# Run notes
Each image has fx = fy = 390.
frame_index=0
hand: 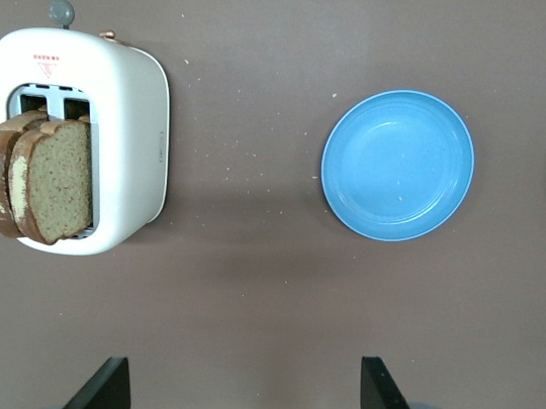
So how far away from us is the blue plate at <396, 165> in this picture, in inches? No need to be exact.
21 inches.
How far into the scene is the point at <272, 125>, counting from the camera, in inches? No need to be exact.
21 inches.
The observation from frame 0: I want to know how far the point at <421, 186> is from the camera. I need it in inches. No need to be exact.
21 inches.
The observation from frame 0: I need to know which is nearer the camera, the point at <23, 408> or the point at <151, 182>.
The point at <151, 182>.
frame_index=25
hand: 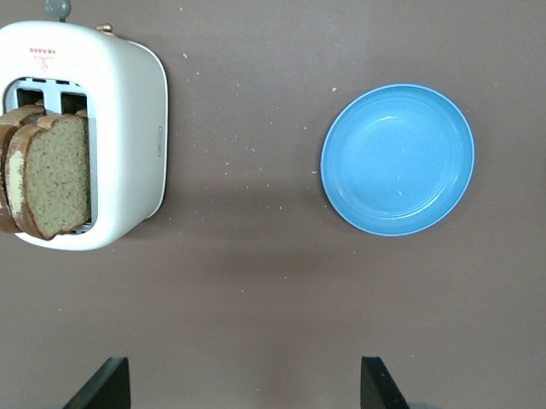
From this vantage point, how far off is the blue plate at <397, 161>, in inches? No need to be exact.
21 inches.
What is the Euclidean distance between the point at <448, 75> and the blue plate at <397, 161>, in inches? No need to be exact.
5 inches.
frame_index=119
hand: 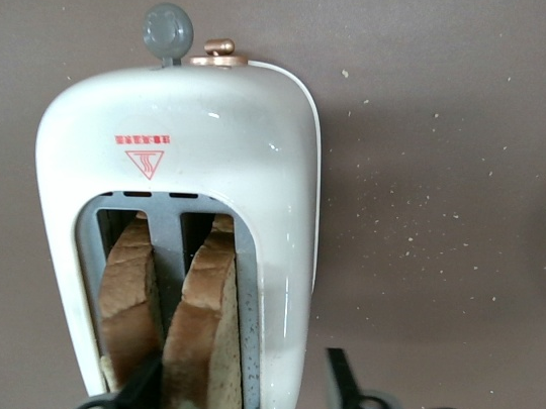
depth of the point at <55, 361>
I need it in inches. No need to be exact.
17 inches.
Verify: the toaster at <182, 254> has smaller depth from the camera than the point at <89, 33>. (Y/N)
Y.
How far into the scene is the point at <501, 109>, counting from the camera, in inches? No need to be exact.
11 inches.
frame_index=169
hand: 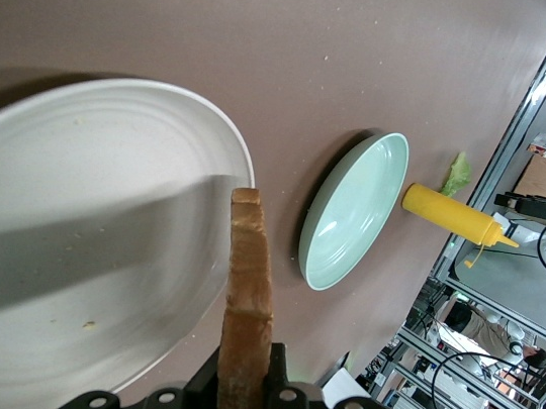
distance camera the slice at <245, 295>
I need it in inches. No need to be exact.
5 inches.
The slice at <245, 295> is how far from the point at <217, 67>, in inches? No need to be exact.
6 inches.
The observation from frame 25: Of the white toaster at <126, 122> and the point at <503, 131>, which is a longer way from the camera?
The point at <503, 131>.
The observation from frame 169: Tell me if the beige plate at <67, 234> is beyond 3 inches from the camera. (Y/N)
Y.
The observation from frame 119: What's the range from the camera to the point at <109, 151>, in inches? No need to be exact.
7 inches.
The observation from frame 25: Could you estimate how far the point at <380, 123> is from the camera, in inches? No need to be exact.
20 inches.
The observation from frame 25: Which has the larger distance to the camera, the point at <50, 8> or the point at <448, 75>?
The point at <448, 75>.
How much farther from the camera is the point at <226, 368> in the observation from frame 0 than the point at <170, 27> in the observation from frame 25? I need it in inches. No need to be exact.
5 inches.
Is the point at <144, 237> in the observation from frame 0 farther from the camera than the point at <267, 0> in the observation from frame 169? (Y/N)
Y.
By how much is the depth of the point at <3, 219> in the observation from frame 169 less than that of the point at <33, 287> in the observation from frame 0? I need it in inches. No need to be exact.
17 inches.
